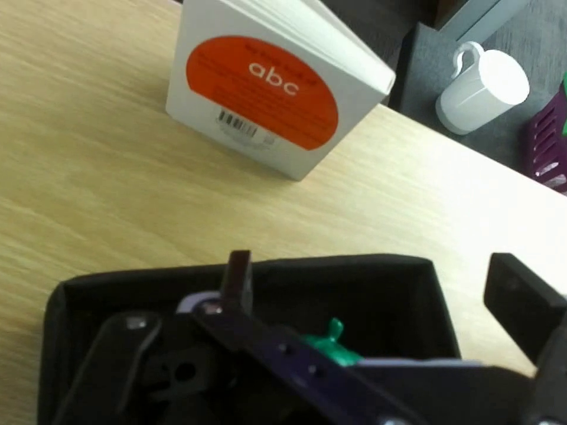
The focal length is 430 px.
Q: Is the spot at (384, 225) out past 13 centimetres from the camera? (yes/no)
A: yes
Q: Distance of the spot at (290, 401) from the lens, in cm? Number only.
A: 8.3
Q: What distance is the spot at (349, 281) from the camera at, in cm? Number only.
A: 22.3
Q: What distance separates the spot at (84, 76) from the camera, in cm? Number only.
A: 24.0
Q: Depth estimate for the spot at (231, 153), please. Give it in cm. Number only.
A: 25.7
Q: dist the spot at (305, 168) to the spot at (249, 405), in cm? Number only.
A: 17.0
